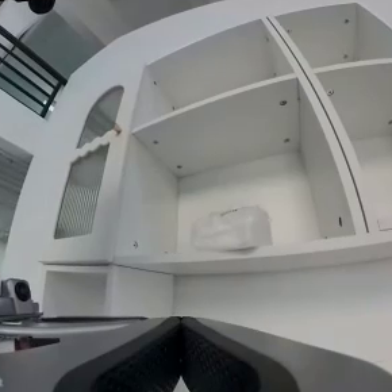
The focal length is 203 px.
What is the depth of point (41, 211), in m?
1.168
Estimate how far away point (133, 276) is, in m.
0.411
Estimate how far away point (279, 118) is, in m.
0.418
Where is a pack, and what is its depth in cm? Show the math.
Pixel: (231, 227)
Edge pixels: (191, 235), (269, 226)
Apparent size = sqrt((269 - 191)^2 + (235 - 226)^2) = 79 px
Real size: about 11.5 cm
Distance from the camera = focal length * real size / apparent size = 203 * 11.5 / 79 = 29.6 cm
